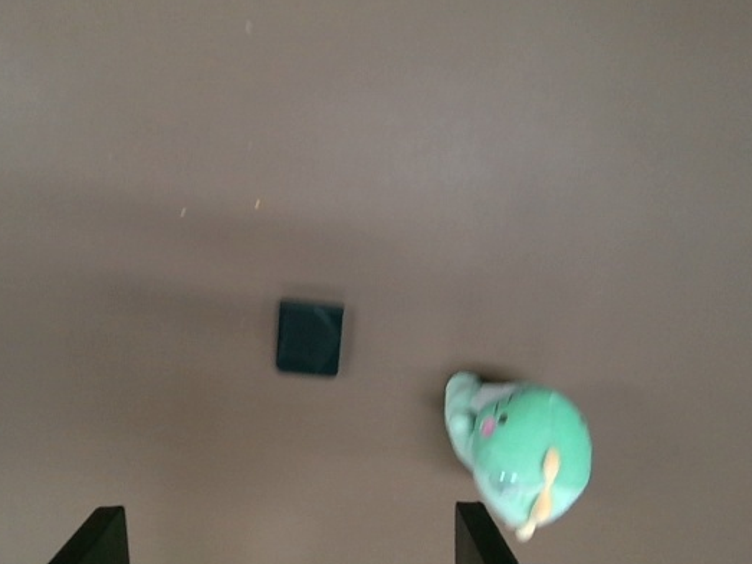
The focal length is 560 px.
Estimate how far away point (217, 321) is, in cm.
64.1
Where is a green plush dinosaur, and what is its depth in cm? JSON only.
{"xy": [521, 438], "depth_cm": 47.1}
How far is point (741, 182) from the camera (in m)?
0.567
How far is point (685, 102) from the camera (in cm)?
55.4
